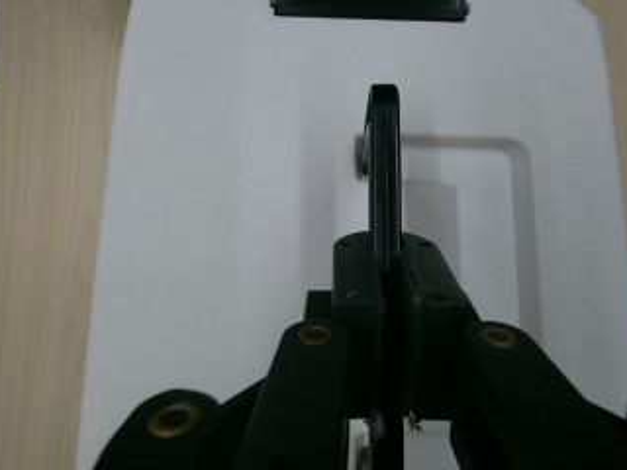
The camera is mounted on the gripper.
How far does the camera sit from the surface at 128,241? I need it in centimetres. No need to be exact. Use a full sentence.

The camera sees the surface at 128,241 at a depth of 13 centimetres.

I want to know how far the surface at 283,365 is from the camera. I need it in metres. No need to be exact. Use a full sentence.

From the lens, the surface at 283,365 is about 0.07 metres away.

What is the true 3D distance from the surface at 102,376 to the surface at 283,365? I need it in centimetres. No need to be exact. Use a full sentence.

The direct distance between the surface at 102,376 and the surface at 283,365 works out to 8 centimetres.

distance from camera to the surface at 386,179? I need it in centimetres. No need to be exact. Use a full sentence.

In this image, the depth of the surface at 386,179 is roughly 10 centimetres.

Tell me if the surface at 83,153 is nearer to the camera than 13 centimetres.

no

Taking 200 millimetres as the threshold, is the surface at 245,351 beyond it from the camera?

no

